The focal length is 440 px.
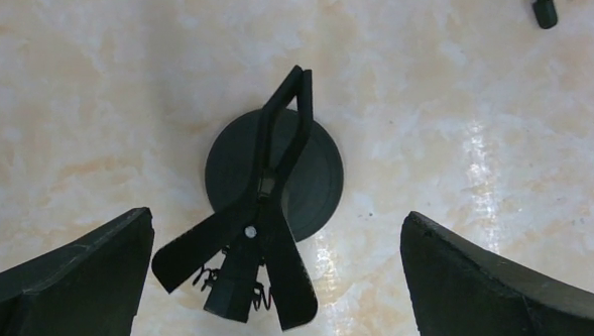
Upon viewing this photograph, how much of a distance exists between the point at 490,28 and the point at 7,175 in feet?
1.349

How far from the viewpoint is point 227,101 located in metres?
0.348

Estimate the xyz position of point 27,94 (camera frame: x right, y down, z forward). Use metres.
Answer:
(-0.223, -0.061, 0.346)

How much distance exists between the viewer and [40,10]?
340 millimetres

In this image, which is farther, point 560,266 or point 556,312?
point 560,266

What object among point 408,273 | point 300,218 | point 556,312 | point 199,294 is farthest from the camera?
point 199,294

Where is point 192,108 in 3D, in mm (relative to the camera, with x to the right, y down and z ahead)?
(-85, -48, 349)

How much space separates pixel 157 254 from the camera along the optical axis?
0.130 m

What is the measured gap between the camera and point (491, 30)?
1.135ft

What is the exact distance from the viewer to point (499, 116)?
1.155ft

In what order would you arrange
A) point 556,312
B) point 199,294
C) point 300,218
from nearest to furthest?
point 556,312 → point 300,218 → point 199,294

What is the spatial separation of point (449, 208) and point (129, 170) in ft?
0.862

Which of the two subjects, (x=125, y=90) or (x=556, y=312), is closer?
(x=556, y=312)

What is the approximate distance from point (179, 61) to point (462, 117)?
230mm

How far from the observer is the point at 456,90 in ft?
1.148

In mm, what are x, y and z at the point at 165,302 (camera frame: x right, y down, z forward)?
(-112, 114, 363)

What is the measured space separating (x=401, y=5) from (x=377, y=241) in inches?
7.40

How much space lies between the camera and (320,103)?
0.349 m

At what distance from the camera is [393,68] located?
0.348 metres

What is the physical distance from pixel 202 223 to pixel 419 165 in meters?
0.258

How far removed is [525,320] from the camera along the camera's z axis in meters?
0.077

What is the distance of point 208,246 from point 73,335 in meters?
0.046

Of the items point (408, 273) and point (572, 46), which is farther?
point (572, 46)
